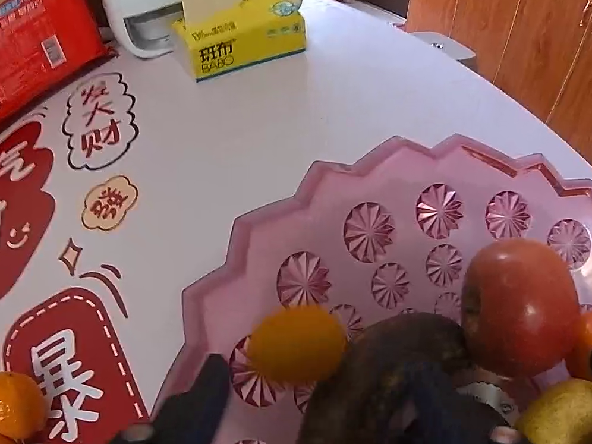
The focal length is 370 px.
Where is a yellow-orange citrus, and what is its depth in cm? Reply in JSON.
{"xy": [298, 343], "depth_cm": 12.5}
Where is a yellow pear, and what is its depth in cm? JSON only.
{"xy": [575, 421], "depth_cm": 11.1}
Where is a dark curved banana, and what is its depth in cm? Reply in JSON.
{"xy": [348, 433], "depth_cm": 11.8}
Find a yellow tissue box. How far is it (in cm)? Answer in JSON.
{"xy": [241, 34], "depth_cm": 31.1}
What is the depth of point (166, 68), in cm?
36.0
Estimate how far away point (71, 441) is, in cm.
15.4
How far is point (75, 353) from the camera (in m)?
0.182
